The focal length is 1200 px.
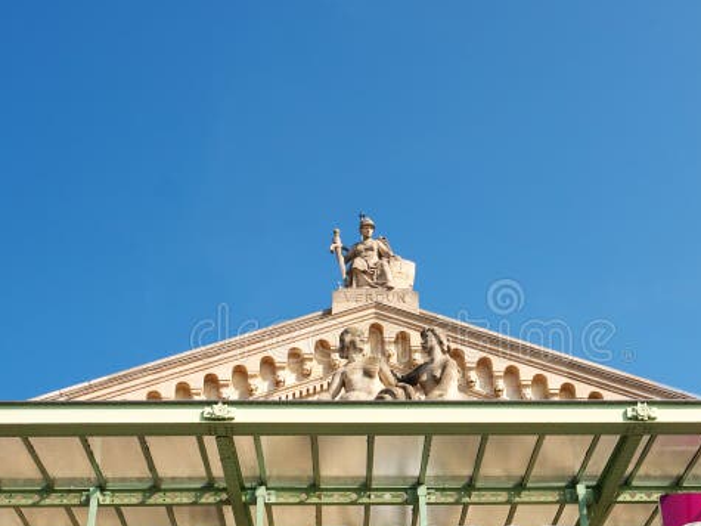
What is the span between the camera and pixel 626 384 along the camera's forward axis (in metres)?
26.2

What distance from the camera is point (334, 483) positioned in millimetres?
17015

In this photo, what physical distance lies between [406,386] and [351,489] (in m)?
4.96

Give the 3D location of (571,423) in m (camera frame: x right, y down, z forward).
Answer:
(2.63, 1.91, 14.15)

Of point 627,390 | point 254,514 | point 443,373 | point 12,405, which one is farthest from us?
point 627,390

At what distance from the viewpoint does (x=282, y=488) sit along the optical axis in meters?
16.6

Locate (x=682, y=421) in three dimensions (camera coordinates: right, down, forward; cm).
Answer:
(399, 191, 1422)

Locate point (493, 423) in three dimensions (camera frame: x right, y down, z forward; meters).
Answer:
(1.71, 1.92, 14.30)

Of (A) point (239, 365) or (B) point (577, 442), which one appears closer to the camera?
(B) point (577, 442)

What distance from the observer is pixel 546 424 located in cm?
1420

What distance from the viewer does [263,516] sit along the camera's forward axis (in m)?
15.7

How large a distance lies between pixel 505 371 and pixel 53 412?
563 inches

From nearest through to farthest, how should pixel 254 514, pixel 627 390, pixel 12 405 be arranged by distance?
pixel 12 405 < pixel 254 514 < pixel 627 390

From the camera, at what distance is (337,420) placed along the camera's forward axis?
14.3m

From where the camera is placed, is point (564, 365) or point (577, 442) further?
point (564, 365)

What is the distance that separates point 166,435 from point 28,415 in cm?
165

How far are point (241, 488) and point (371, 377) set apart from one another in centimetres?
564

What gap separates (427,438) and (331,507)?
3340mm

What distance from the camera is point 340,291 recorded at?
30.0 meters

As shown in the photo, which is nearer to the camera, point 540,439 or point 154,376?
point 540,439

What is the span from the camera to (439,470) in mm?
16606

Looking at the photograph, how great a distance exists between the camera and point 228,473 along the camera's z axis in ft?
49.3

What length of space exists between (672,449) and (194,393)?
13596mm
